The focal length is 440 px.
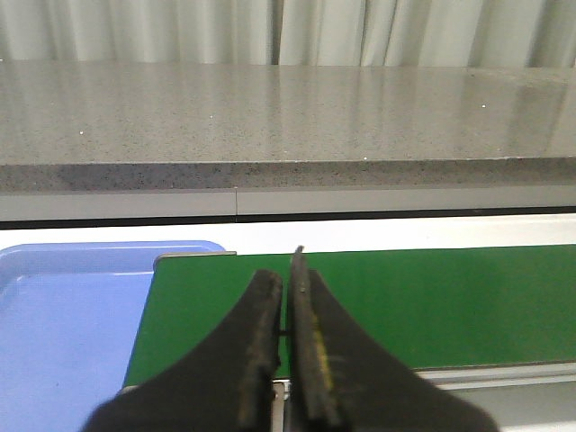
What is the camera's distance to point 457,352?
0.336 m

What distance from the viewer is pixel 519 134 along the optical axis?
0.696 meters

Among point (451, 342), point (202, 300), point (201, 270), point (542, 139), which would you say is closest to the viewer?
point (451, 342)

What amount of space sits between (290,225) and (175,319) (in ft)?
0.933

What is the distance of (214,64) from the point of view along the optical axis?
1110mm

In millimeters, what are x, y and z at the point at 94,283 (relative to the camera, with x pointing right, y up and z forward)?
(-217, -98, 497)

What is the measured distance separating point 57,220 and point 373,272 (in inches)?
17.14

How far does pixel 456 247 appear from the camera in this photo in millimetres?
579

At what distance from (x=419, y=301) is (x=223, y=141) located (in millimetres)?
375

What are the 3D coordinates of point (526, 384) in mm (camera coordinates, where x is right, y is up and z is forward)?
(180, -143, 337)

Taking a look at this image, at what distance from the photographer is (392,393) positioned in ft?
0.212

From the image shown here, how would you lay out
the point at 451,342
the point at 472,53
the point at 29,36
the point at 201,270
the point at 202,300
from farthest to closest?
the point at 472,53, the point at 29,36, the point at 201,270, the point at 202,300, the point at 451,342

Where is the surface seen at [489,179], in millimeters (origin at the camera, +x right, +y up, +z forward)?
(282, 23, 625)

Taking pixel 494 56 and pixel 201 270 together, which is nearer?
pixel 201 270

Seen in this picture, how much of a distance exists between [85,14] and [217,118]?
21.42 inches

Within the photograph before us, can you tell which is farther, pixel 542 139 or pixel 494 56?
pixel 494 56

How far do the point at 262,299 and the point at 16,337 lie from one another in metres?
0.429

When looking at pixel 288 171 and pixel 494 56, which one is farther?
pixel 494 56

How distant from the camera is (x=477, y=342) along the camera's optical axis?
0.344m

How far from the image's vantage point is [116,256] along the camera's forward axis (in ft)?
1.676

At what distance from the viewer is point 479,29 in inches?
43.91

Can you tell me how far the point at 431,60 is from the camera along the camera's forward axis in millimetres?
1163

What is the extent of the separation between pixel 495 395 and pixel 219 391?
35.0cm
